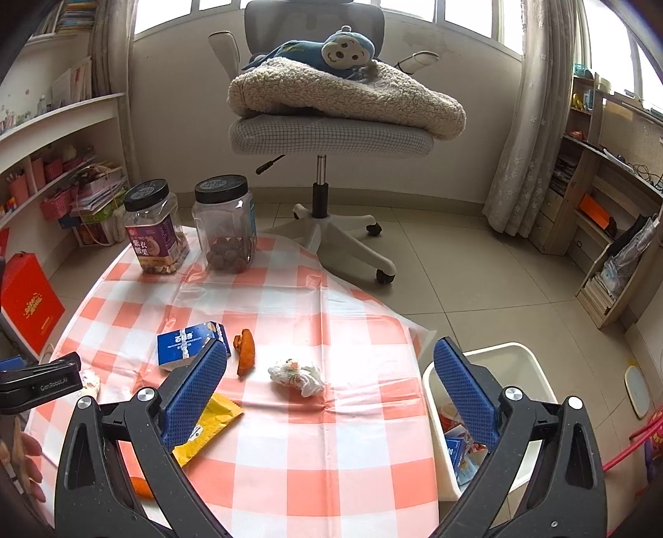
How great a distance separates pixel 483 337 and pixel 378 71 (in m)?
0.800

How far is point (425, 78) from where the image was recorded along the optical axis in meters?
0.919

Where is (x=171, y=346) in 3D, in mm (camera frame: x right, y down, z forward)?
(-222, 105, 292)

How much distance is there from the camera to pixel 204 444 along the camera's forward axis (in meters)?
0.204

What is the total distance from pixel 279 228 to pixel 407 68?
692 millimetres

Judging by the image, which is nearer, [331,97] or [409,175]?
[331,97]

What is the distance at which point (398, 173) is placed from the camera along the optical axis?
124.3cm

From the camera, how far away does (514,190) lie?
100.2cm

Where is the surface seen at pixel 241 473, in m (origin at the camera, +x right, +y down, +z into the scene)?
(-0.095, 0.215, 0.194)

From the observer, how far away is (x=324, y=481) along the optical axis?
0.198 m

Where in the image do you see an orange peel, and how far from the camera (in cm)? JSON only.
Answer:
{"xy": [245, 350], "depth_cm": 30.3}

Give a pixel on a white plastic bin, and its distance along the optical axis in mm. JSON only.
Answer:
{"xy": [514, 367], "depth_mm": 339}

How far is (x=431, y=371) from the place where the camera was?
312 mm

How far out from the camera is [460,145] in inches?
44.42

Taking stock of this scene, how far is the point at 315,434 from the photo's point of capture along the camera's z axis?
0.242 meters

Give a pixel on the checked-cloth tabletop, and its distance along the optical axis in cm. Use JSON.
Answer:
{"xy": [332, 435], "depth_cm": 24.2}

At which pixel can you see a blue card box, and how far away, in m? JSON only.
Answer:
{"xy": [187, 344], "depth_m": 0.300}

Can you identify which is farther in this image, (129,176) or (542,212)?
(542,212)

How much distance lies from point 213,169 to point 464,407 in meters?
1.380

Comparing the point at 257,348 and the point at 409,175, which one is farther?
the point at 409,175

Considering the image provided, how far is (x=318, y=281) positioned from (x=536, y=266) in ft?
4.036
